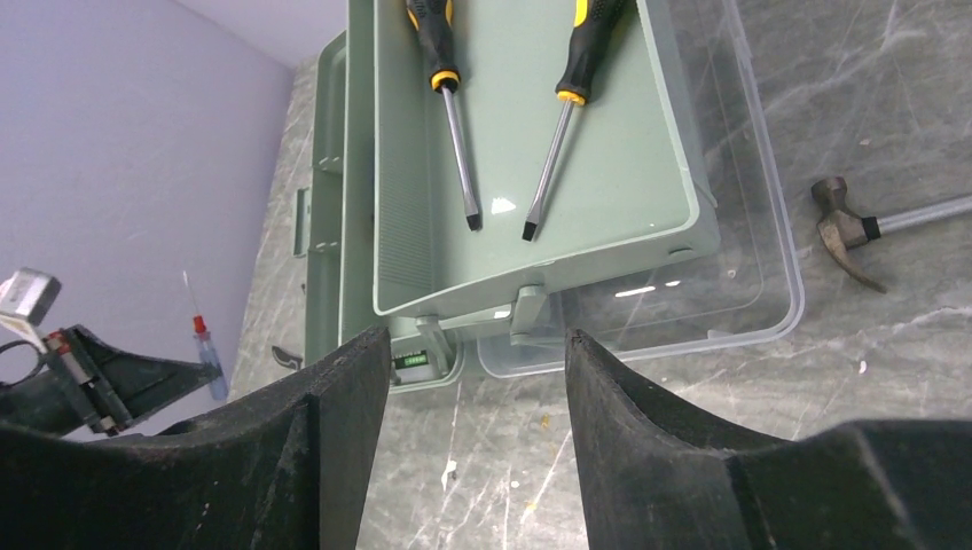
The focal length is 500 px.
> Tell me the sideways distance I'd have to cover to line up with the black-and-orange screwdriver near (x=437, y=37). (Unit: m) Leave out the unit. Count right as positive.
-0.032
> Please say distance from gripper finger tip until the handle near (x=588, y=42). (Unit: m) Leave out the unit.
0.169
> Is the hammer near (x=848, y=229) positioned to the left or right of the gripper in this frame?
right
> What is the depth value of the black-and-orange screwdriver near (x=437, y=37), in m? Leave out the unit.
0.313
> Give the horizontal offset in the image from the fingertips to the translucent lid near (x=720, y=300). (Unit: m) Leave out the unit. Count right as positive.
0.177
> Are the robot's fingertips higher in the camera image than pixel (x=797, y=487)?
yes
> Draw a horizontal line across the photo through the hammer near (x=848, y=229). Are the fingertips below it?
yes
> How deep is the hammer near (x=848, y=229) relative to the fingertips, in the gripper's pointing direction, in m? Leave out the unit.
0.148
